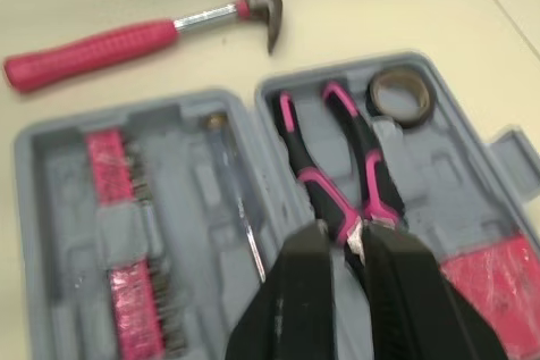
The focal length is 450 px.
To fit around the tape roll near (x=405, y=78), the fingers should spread 42 mm.
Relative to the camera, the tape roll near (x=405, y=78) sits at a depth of 281 mm.
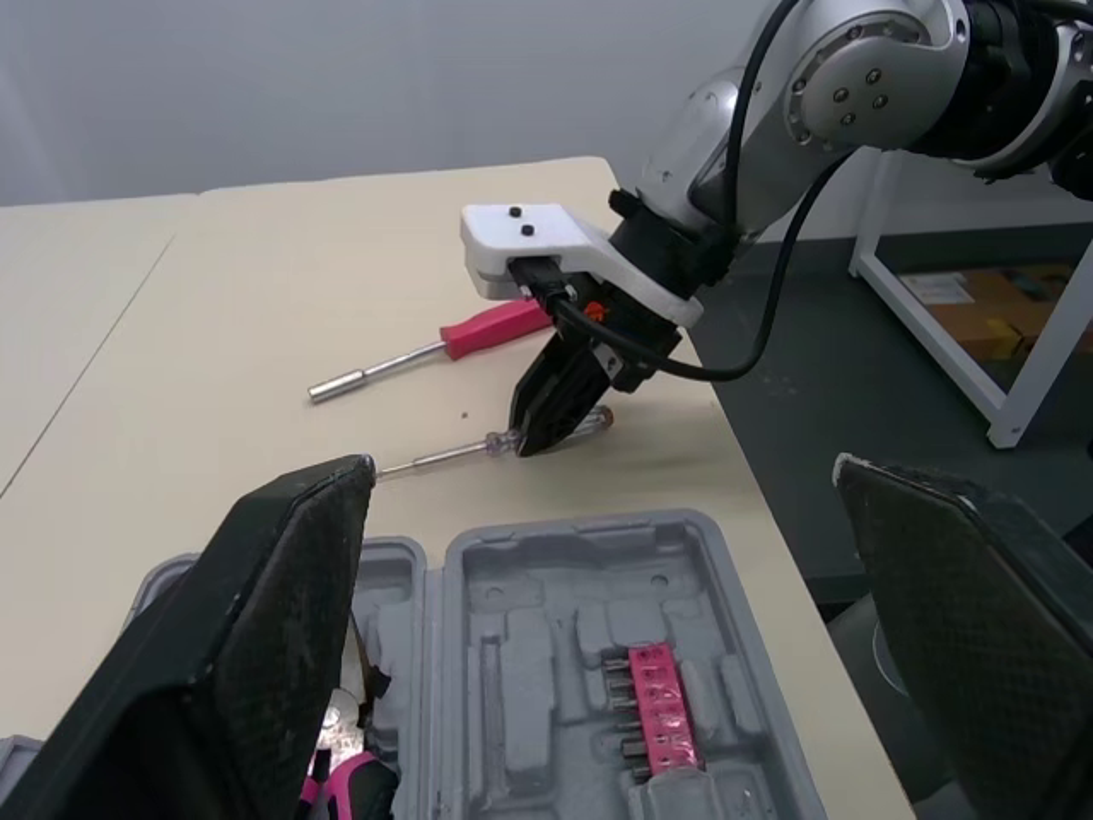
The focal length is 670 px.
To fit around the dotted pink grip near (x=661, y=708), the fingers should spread 16 mm.
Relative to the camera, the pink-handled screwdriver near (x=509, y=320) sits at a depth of 422 mm.
